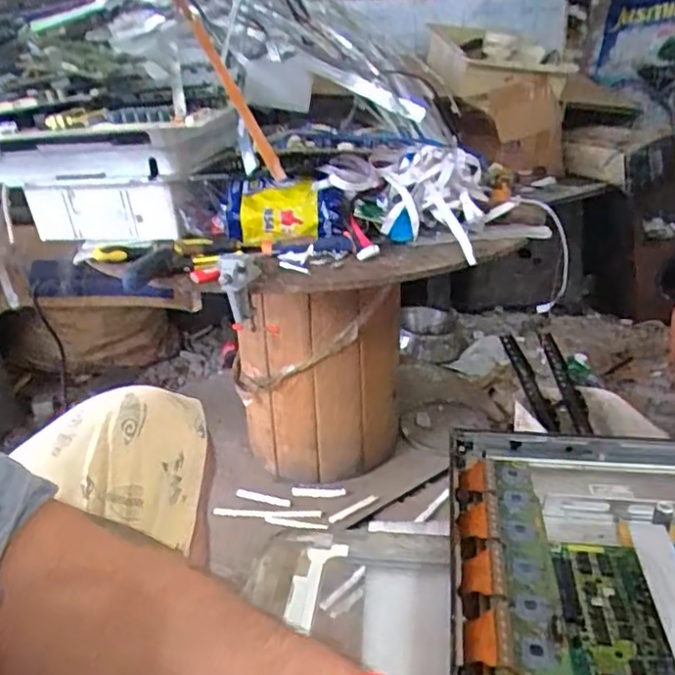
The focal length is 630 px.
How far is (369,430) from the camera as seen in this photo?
1.122 meters

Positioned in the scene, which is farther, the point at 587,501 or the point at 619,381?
the point at 619,381

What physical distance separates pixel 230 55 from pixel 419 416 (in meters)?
0.784

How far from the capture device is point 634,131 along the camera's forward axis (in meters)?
1.742

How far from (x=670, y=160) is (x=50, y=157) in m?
1.659

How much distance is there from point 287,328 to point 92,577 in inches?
28.62

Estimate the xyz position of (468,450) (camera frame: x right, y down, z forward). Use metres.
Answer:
(0.143, 0.124, 0.693)

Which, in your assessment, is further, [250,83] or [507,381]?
[507,381]

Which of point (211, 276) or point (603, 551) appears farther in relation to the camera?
point (211, 276)

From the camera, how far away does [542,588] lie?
50.1 centimetres

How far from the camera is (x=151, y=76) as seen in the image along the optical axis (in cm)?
83.4

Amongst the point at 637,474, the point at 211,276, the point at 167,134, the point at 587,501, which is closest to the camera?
the point at 587,501

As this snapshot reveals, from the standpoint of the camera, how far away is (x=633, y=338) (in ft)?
5.574

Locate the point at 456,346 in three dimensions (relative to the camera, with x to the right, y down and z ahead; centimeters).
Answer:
(29.4, 2.3, 156.3)

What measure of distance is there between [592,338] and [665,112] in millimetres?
891

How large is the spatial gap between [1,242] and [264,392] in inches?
24.03

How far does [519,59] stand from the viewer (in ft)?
5.385

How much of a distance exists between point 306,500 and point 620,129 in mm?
1399

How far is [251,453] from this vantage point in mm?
1175

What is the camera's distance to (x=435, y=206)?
2.714 feet

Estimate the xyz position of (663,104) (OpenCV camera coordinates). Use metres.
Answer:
(1.033, -0.738, 1.999)

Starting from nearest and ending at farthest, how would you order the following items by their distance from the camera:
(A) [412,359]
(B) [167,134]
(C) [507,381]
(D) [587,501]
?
1. (D) [587,501]
2. (B) [167,134]
3. (C) [507,381]
4. (A) [412,359]

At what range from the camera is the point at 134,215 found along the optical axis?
35.31 inches
